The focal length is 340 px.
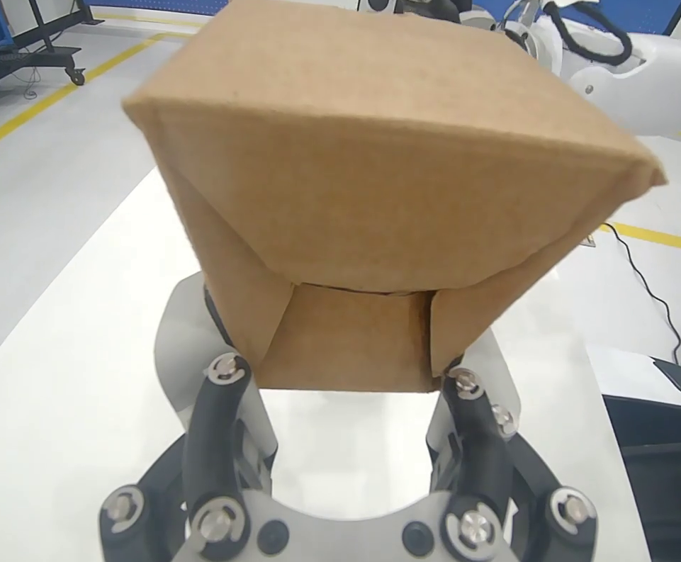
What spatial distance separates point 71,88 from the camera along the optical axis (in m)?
1.964

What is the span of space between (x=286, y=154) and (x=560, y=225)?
0.049 meters

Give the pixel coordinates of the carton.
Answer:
[376, 159]

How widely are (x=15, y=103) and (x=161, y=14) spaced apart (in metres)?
1.521

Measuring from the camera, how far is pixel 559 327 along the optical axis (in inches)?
15.84

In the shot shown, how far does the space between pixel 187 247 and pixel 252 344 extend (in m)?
0.351

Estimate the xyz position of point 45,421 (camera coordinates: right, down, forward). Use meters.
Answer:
(-0.239, 0.113, 0.260)

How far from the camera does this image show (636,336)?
1.188 m

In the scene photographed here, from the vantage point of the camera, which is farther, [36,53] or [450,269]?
[36,53]

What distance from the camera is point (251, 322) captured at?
0.089m

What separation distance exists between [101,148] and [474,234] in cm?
198.1

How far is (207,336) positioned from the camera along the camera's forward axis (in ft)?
0.322

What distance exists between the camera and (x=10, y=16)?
211.1 cm

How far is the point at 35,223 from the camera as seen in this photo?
1225mm

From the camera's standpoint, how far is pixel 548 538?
0.063 m

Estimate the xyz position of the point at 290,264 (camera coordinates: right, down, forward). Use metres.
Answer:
(-0.010, -0.003, 0.071)

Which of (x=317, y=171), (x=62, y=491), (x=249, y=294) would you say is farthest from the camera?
(x=62, y=491)

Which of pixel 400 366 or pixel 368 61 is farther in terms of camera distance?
pixel 400 366
